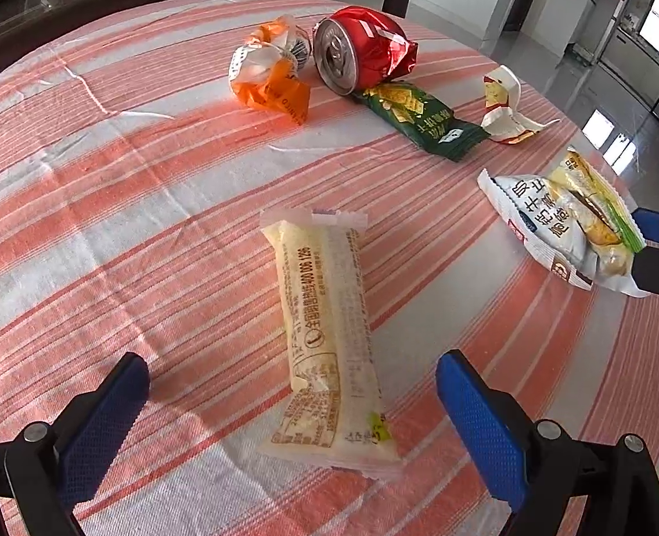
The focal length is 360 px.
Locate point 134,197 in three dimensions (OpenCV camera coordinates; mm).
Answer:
(-90, -33, 146)

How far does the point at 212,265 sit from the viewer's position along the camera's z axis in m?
0.136

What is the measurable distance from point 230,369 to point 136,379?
0.033 meters

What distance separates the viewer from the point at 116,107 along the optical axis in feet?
0.589

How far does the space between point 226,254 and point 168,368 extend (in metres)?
0.052

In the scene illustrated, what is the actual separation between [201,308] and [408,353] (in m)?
0.080

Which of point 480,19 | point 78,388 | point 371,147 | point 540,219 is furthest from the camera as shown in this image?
point 480,19

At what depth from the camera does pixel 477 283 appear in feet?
0.521

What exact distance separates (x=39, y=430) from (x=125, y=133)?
0.169 meters

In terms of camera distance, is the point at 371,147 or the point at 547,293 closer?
the point at 547,293

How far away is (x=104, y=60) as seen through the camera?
0.210 metres

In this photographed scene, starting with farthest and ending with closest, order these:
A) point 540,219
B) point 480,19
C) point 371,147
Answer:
point 480,19 > point 371,147 > point 540,219

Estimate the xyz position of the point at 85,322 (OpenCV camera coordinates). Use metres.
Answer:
(-0.092, 0.021, 0.111)

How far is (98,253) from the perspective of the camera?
127mm

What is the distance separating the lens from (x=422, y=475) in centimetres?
10.8

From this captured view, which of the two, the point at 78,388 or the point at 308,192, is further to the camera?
the point at 308,192

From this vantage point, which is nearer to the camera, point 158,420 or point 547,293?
point 158,420

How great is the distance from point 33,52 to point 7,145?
180 mm

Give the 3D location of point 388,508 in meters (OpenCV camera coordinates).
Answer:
(0.022, 0.081, 0.100)

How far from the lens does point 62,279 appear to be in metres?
0.116

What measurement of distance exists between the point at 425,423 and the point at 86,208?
0.172 meters

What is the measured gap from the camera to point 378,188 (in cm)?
17.9

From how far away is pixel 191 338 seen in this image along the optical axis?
0.118 m
